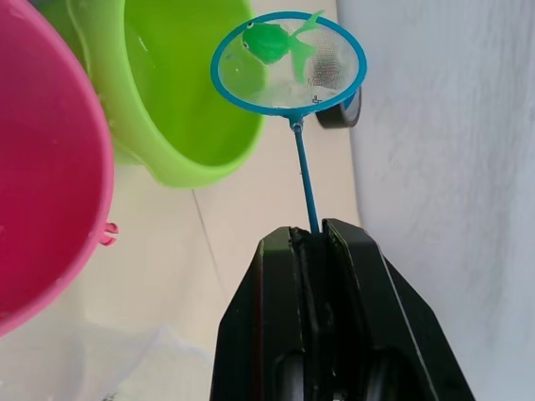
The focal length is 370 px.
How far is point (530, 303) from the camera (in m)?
0.681
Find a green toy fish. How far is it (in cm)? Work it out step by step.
Position in the image: (268, 41)
Endpoints: (249, 23), (315, 48)
Span in the image = sqrt((315 - 249)^2 + (48 - 23)^2) = 71 px
Real span: about 3.7 cm
Distance = focal length * real span / span in the image = 370 * 3.7 / 71 = 19.3 cm
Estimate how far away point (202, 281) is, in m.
0.323
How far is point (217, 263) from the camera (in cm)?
34.1
